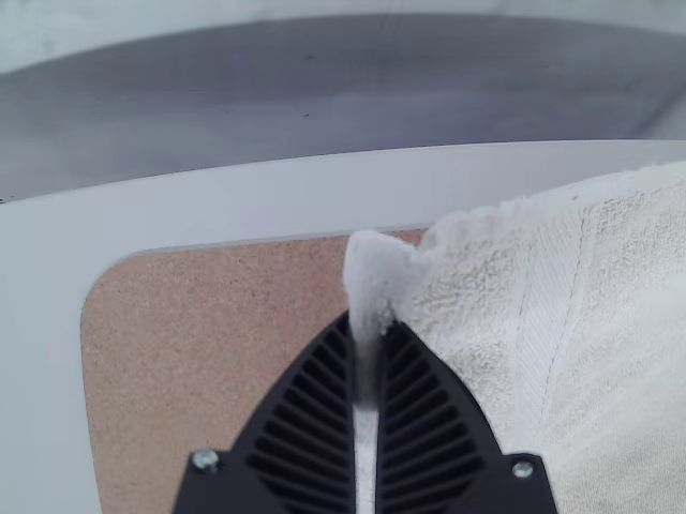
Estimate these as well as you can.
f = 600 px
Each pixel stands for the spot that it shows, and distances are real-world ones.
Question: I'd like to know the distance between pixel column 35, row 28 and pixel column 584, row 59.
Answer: The segment joining pixel column 35, row 28 and pixel column 584, row 59 has a length of 65.9 cm.

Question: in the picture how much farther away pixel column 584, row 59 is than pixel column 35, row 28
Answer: The camera's distance to pixel column 584, row 59 is greater than its distance to pixel column 35, row 28 by 18.9 cm.

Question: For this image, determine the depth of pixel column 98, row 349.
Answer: Measured from the camera, pixel column 98, row 349 is 27.9 cm away.

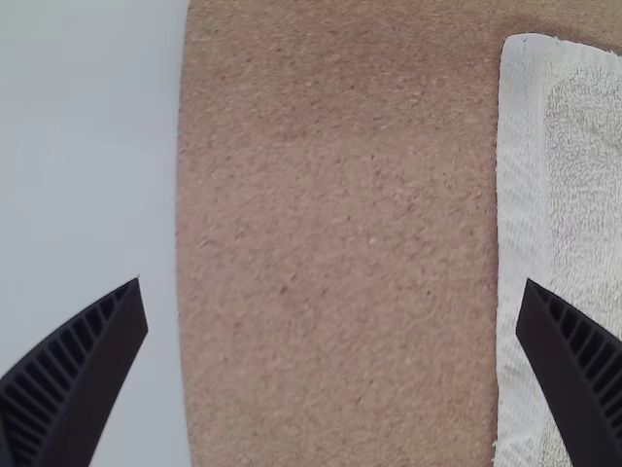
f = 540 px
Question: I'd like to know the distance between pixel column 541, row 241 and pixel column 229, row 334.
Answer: The segment joining pixel column 541, row 241 and pixel column 229, row 334 has a length of 10.8 cm.

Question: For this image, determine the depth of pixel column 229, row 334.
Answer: Measured from the camera, pixel column 229, row 334 is 17.0 cm away.

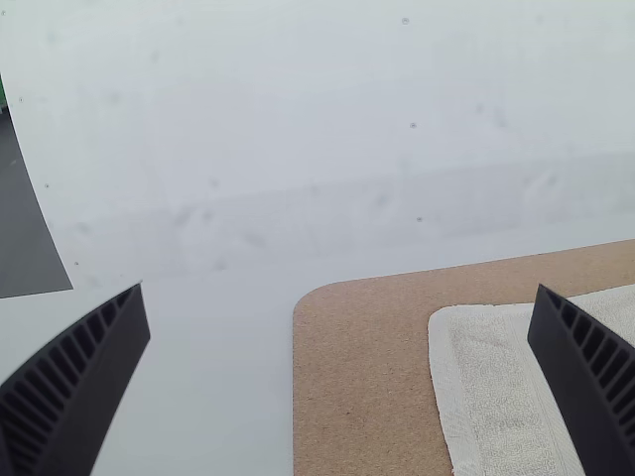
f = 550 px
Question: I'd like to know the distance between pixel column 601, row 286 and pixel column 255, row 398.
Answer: The segment joining pixel column 601, row 286 and pixel column 255, row 398 has a length of 29.1 cm.

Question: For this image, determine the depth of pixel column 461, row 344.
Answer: Measured from the camera, pixel column 461, row 344 is 38.1 cm away.

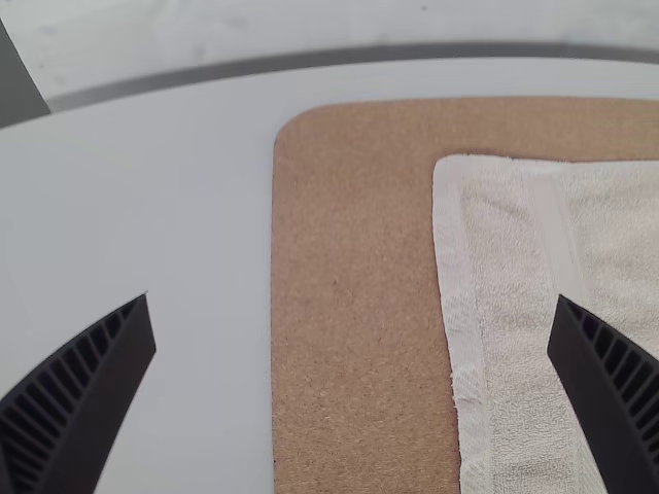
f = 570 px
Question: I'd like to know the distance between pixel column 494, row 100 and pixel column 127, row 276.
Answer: The segment joining pixel column 494, row 100 and pixel column 127, row 276 has a length of 28.1 cm.

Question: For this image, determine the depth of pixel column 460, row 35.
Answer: Measured from the camera, pixel column 460, row 35 is 70.3 cm away.

